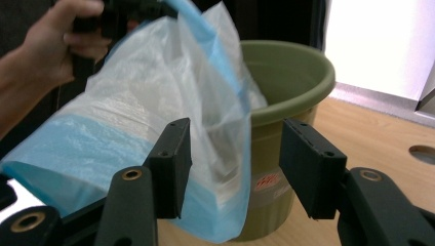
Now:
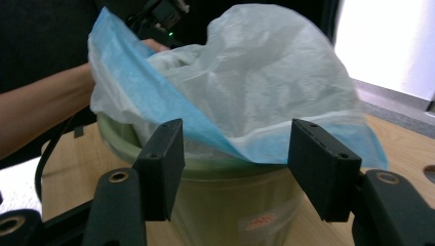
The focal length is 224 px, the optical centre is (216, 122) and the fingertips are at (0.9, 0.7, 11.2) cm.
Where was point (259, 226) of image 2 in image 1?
[265, 186]
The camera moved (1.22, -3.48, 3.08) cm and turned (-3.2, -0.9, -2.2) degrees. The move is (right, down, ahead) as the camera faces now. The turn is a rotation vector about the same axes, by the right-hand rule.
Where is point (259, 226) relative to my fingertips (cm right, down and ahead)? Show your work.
Same point in image 1: (265, 186)
Lens distortion: small
Corrected for the turn = (265, 186) rotated by (3.2, 0.9, 2.2) degrees = (266, 175)
Disparity in y = 175 − 226 = -51 px
Pixels from centre = 175 − 122 = 53 px
Depth = (focal length × move down − pixels from centre × move ahead) / disparity = (224 × (-3.48) − 53 × 3.08) / (-51) = (-779.52 − 163.24) / (-51) = -942.76 / (-51) = 18.5 cm
Right of the camera = (x − centre x) × depth / focal length = (259 − 216) × 18.5 / 224 = 3.6 cm
Down from the camera = (y − centre y) × depth / focal length = (226 − 122) × 18.5 / 224 = 8.6 cm
From the fingertips = (right, down, depth) − fingertips = (3.6, 8.6, 18.5) − (0.9, 0.7, 11.2) = (2.7, 7.9, 7.3) cm
Between the fingers? no
